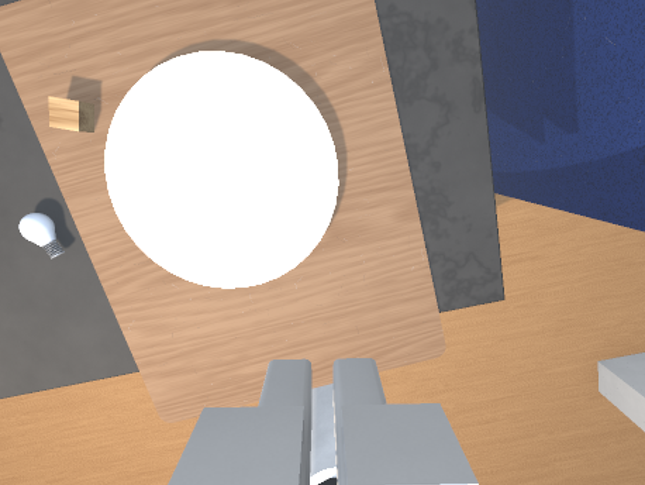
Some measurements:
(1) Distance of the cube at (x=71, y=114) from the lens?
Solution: 37.1 centimetres
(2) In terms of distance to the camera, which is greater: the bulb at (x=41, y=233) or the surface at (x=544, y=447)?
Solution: the surface at (x=544, y=447)
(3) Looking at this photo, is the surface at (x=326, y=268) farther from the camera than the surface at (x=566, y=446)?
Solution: no
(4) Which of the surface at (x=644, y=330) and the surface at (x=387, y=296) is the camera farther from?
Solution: the surface at (x=644, y=330)
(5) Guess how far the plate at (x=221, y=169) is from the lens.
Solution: 40.0 centimetres
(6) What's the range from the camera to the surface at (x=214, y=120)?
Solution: 39.1 centimetres
